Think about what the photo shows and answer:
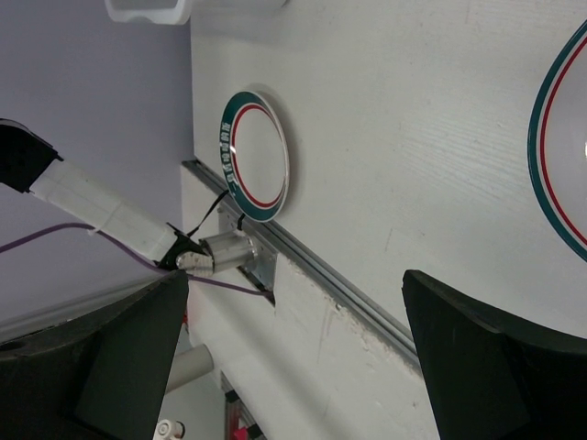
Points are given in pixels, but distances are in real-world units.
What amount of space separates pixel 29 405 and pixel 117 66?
735 mm

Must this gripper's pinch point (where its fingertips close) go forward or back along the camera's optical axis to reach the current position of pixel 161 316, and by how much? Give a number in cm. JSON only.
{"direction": "back", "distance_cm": 2.9}

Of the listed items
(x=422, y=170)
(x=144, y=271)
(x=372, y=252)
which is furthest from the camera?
(x=144, y=271)

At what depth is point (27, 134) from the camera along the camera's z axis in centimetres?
39.1

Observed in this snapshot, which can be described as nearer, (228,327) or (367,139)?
(367,139)

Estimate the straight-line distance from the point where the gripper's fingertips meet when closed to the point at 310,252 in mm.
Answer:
372

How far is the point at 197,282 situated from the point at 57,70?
56.2 cm

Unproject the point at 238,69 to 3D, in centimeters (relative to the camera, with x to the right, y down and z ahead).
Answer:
(-9.2, -23.8, 55.8)

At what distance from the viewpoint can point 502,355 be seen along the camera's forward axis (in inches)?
3.05

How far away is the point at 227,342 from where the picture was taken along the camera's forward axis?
2.853ft

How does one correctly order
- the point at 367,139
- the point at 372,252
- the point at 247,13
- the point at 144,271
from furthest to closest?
1. the point at 144,271
2. the point at 247,13
3. the point at 372,252
4. the point at 367,139

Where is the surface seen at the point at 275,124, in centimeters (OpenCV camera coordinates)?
(-3.1, -13.5, 49.6)

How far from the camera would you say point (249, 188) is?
1.996 ft

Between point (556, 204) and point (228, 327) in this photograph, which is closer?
point (556, 204)

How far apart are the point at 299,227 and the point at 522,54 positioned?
340 mm

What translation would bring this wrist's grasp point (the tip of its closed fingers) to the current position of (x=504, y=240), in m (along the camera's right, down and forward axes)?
(0.173, -0.008, 0.147)

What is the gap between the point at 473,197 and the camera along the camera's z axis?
308 mm

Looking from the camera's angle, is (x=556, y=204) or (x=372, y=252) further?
(x=372, y=252)

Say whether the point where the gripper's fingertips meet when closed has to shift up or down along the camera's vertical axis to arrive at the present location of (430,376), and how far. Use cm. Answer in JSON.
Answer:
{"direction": "down", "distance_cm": 2.8}

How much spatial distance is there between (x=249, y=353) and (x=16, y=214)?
1.752 ft

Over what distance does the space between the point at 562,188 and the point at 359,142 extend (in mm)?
200

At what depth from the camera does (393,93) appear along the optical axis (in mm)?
349

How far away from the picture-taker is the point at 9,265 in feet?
2.35

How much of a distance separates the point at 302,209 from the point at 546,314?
311mm

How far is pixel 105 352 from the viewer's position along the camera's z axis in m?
0.09

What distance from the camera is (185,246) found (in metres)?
0.56

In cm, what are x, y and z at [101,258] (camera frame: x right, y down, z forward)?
(-45.3, 8.4, 82.6)
